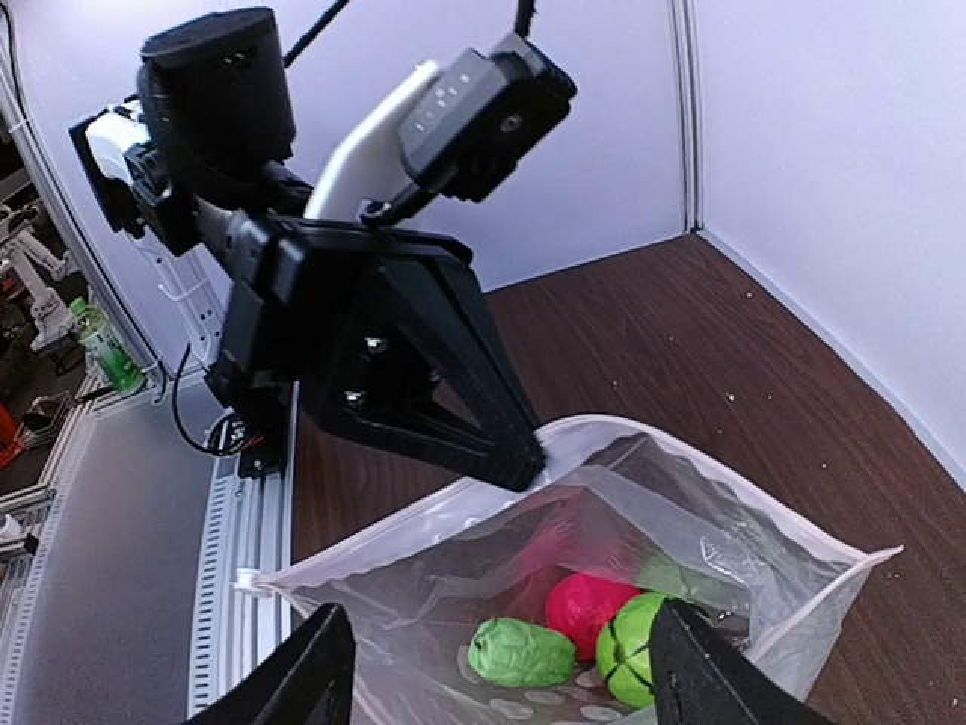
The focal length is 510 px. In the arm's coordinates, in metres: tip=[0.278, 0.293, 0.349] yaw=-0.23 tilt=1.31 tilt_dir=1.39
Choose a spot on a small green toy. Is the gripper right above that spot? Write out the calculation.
Small green toy: pixel (548, 663)
Where the gripper would land: below the image
Gap right in the image: about -0.007 m
Gap up in the image: about 0.067 m
Image right, in the arm's axes = (cos(yaw), sin(yaw)) = (cos(-0.23), sin(-0.23)) = (0.974, -0.228)
Image up, in the arm's axes = (-sin(yaw), cos(yaw)) = (0.228, 0.974)
Move = gap right * image right + gap up * image up = -0.007 * (0.974, -0.228) + 0.067 * (0.228, 0.974) = (0.008, 0.067) m
New position = tip + move = (0.278, 0.293) + (0.008, 0.067) = (0.286, 0.360) m
Length of the move = sqrt(0.008^2 + 0.067^2) = 0.067 m
Lined up (within 0.02 m)? 0.067 >= 0.02, so no
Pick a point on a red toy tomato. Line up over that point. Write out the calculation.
Red toy tomato: pixel (584, 603)
Where the gripper would land: below the image
Gap right in the image: about 0.020 m
Gap up in the image: about 0.120 m
Image right, in the arm's axes = (cos(yaw), sin(yaw)) = (cos(-0.23), sin(-0.23)) = (0.974, -0.228)
Image up, in the arm's axes = (-sin(yaw), cos(yaw)) = (0.228, 0.974)
Move = gap right * image right + gap up * image up = 0.020 * (0.974, -0.228) + 0.120 * (0.228, 0.974) = (0.047, 0.112) m
New position = tip + move = (0.278, 0.293) + (0.047, 0.112) = (0.325, 0.405) m
Length of the move = sqrt(0.047^2 + 0.112^2) = 0.121 m
Lined up to begin with (within 0.02 m)? 0.121 >= 0.02, so no
